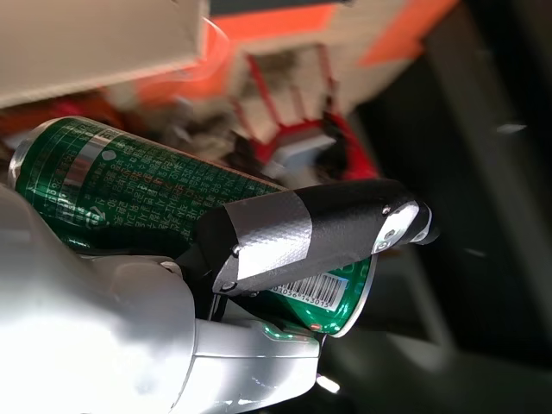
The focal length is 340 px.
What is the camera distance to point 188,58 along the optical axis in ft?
1.073

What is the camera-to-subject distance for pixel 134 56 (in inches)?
12.16

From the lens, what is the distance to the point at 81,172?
4.45 inches

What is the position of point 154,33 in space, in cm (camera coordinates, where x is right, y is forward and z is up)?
(-11.7, 31.7, 16.6)

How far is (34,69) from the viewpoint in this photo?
28.0 cm

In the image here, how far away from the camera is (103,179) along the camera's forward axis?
113 millimetres

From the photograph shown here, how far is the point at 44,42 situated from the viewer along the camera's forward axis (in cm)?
28.3

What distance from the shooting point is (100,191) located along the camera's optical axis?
11.2cm

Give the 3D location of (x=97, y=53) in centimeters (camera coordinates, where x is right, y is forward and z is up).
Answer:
(-16.0, 29.7, 13.8)

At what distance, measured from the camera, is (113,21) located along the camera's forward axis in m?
0.305

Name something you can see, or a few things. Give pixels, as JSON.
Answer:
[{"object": "green can", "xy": [185, 212]}]
